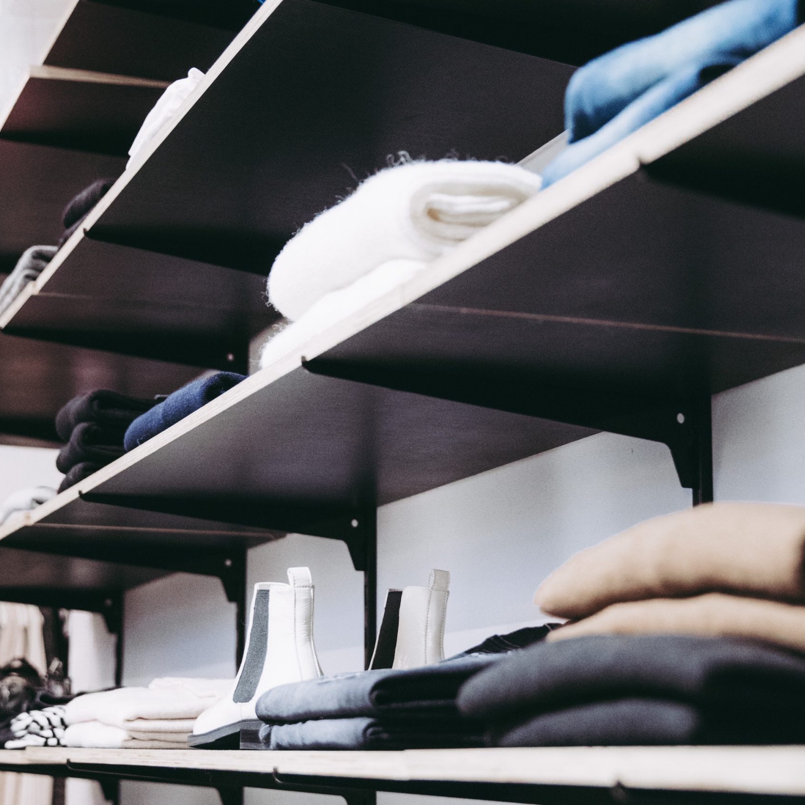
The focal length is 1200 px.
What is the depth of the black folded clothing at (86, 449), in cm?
175.9
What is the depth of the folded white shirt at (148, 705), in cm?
152.4
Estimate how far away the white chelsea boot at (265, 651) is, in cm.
121.8
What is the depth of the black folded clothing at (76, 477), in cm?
172.4
